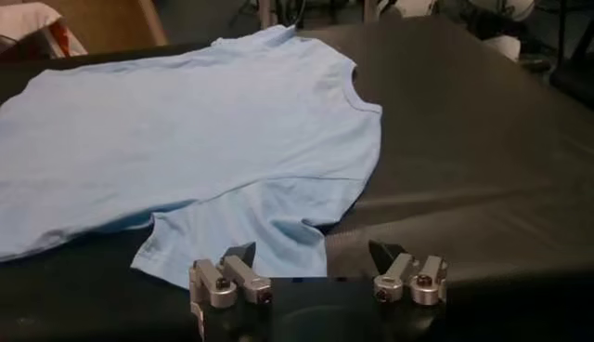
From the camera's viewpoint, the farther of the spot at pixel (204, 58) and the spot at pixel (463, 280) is the spot at pixel (204, 58).
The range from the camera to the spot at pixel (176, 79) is 52 centimetres.
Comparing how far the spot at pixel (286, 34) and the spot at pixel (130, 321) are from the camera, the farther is the spot at pixel (286, 34).
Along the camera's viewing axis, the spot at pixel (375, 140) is 35 centimetres out.
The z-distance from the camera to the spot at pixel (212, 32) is 311 centimetres.
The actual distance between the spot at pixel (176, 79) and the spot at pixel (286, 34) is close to 23 centimetres.
